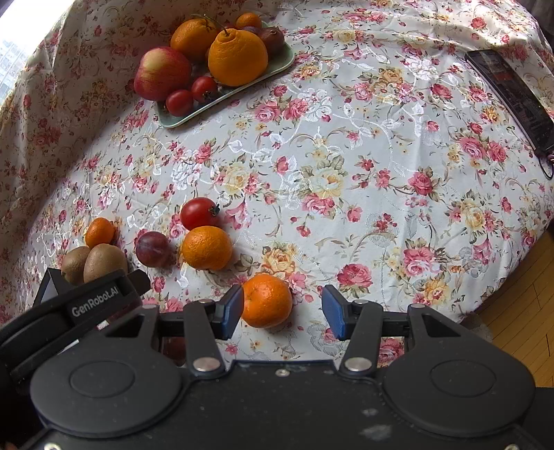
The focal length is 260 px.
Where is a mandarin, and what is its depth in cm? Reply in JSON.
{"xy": [266, 300], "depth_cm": 17.6}
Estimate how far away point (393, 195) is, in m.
0.20
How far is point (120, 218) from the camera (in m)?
0.26
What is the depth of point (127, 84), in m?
0.29
